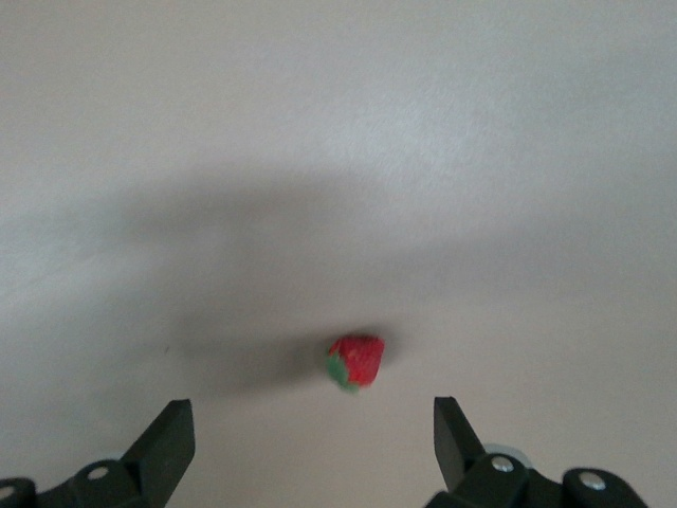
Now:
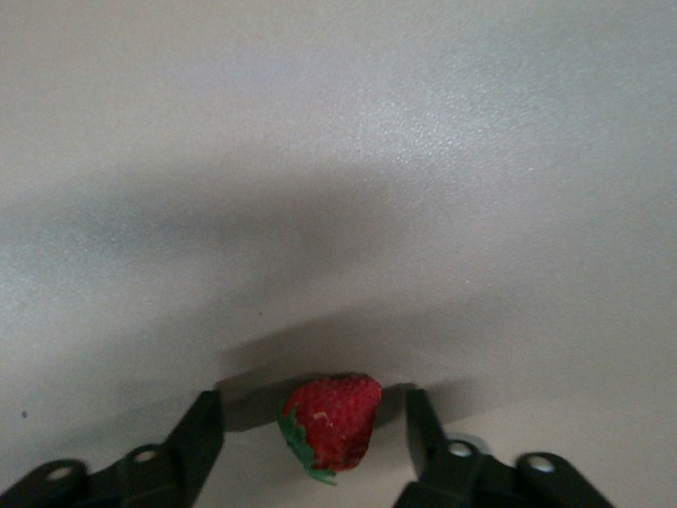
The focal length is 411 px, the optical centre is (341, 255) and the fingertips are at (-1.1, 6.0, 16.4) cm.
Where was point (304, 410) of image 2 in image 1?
[343, 351]
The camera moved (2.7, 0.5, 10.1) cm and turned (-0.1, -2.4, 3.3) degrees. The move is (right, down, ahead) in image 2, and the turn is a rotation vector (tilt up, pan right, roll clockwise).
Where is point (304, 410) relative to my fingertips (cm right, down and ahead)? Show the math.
Match in image 1: (343, 351)
Lens distortion: small
With the camera's turn undone = (343, 351) rotated by (0.1, 2.4, -3.3) degrees = (366, 350)
Parallax in x = 366 - 304 = 62 px
Pixels from centre = 366 - 341 = 25 px
Depth = (focal length * move right - pixels from centre * move ahead) / parallax = (411 * 2.7 - 25 * 10.1) / 62 = (1109.7 - 252.5) / 62 = 857.2 / 62 = 13.8 cm
Right of the camera = (x - centre x) * depth / focal length = (304 - 341) * 13.8 / 411 = -1.2 cm
Down from the camera = (y - centre y) * depth / focal length = (410 - 255) * 13.8 / 411 = 5.2 cm
Offset = (right, down, depth) - fingertips = (-1.2, 5.2, 13.8) - (-1.1, 6.0, 16.4) = (-0.1, -0.8, -2.6) cm
Would the fingertips close on that exact spot? maybe
